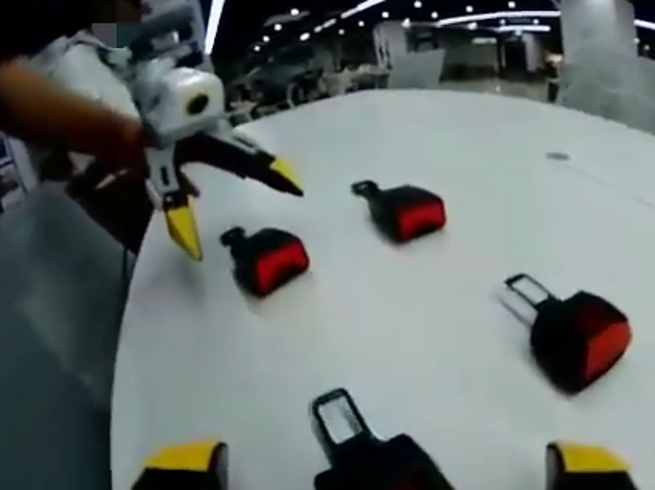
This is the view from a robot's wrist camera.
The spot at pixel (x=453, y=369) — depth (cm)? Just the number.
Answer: 15.4
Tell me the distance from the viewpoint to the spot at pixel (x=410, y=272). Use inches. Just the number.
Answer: 9.2
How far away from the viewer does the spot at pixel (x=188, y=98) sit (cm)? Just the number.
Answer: 26.1
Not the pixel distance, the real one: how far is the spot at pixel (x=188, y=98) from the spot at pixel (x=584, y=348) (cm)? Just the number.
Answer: 34.1
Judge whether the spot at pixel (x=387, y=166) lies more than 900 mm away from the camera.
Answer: no
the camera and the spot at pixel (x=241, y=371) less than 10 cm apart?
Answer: no
